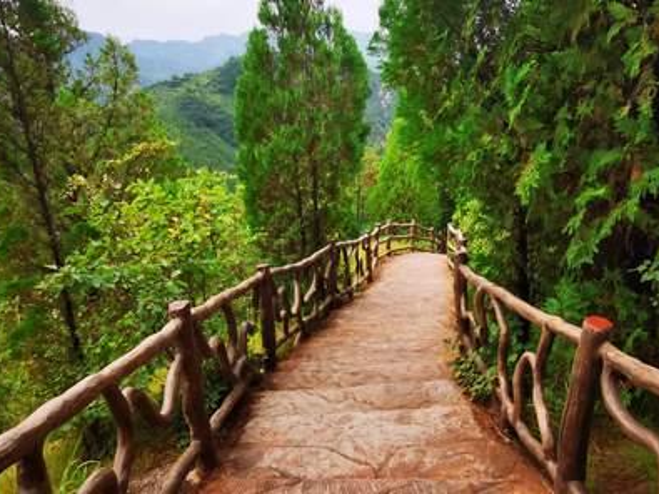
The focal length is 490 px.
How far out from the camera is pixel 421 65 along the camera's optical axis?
487cm

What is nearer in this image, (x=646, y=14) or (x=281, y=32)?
(x=646, y=14)

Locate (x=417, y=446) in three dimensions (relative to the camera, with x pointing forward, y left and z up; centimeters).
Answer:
(328, -61, -135)

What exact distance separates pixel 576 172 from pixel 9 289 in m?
8.44

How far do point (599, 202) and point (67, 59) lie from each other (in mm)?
10815

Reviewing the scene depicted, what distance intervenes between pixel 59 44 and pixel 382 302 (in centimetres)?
773

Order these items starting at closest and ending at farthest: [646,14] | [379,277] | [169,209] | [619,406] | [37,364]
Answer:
[619,406] < [646,14] < [169,209] < [37,364] < [379,277]

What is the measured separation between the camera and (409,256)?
19.1 metres

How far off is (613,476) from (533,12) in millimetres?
3313

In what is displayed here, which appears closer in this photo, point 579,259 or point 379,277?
point 579,259

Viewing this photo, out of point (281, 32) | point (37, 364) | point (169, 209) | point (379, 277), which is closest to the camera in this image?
point (169, 209)

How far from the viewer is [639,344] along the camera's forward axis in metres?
3.29

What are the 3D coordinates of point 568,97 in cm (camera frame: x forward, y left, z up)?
(343, -174, 109)

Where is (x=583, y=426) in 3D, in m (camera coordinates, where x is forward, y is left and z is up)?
(2.39, -1.30, -0.91)

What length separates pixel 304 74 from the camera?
1102 centimetres

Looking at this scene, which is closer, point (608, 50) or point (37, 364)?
point (608, 50)

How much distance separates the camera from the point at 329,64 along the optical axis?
11090 mm

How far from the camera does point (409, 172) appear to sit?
24839mm

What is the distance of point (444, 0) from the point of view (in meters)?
4.61

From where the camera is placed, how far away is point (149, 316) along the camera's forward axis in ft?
17.2

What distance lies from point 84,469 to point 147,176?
9.58m

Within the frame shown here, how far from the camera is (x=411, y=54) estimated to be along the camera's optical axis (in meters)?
4.90

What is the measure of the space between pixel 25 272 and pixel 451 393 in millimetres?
9780
